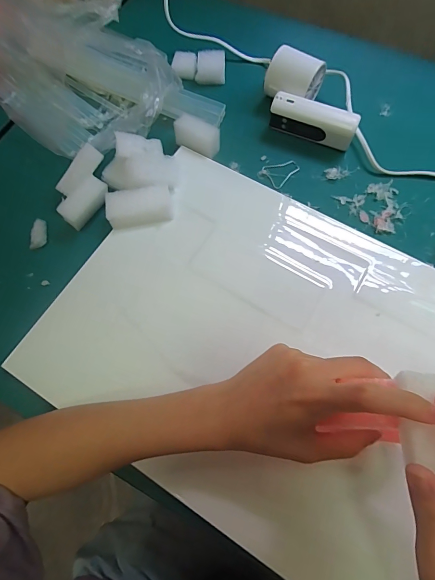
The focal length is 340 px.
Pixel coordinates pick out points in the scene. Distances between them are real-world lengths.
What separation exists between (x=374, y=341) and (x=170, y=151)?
292mm

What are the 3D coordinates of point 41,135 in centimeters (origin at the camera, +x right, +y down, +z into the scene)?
(-20.6, -18.0, 39.6)

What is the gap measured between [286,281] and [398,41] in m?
0.51

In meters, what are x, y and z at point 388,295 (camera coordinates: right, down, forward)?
(0.163, 0.005, 0.324)

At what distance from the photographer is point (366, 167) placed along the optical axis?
1.264 feet

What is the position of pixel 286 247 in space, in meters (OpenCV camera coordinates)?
(0.071, -0.043, 0.347)

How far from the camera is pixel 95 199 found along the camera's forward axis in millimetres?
355

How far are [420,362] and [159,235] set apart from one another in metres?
0.28

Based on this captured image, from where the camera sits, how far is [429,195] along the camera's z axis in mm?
374

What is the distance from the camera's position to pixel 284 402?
20.6 cm

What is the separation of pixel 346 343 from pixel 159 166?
26.1 centimetres

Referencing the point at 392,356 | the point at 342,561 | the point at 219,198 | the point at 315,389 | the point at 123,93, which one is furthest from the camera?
the point at 123,93

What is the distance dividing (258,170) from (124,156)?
5.83 inches

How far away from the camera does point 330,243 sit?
1.135 ft

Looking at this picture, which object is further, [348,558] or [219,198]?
[219,198]

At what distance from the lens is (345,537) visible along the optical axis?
0.846ft

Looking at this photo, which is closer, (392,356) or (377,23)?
(392,356)

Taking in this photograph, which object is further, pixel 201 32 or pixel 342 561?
pixel 201 32

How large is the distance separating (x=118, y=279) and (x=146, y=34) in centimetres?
34.9

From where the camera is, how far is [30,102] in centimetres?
42.2

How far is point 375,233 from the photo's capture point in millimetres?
356

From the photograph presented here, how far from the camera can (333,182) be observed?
1.251 ft

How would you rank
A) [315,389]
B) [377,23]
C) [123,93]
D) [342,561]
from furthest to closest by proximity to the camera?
1. [377,23]
2. [123,93]
3. [342,561]
4. [315,389]
